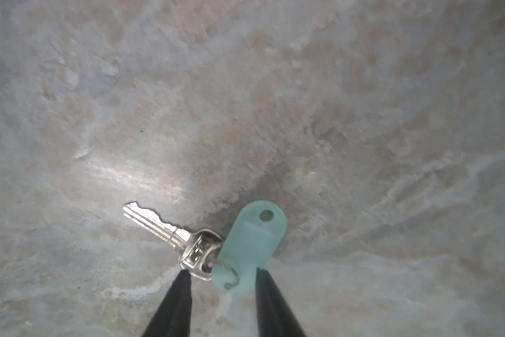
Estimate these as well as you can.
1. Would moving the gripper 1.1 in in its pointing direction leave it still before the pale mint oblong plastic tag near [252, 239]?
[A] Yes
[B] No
B
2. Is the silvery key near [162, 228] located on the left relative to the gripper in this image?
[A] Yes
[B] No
A
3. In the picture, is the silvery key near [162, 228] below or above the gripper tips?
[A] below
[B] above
B
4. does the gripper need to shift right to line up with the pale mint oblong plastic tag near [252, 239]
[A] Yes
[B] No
A
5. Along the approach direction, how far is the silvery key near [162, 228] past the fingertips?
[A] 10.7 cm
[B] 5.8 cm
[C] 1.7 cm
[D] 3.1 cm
C
